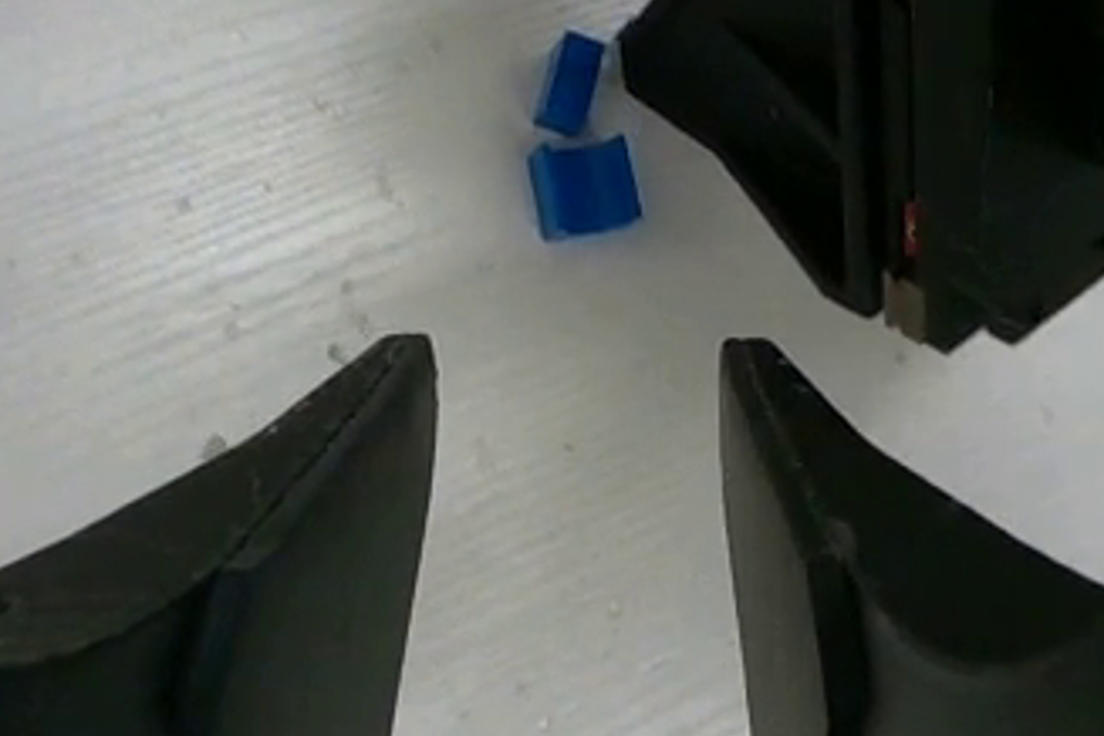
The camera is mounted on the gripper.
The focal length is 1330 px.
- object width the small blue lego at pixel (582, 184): 18 mm
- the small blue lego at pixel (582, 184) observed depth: 231 mm
